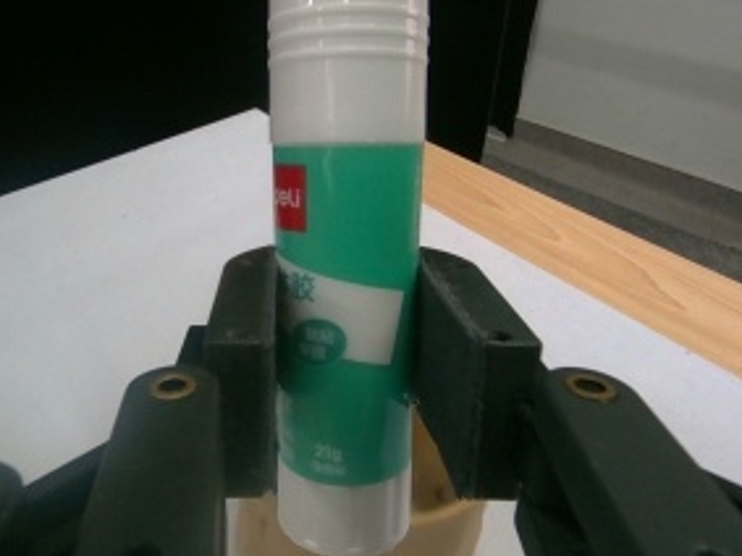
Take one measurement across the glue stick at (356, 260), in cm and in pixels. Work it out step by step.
Physical size ≈ 2.2 cm
Opposite edges: (279, 260), (415, 260)
Size in pixels = 415 - 279 = 136 px
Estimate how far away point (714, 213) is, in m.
1.39
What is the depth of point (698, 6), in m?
1.27
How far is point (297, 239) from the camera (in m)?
0.09
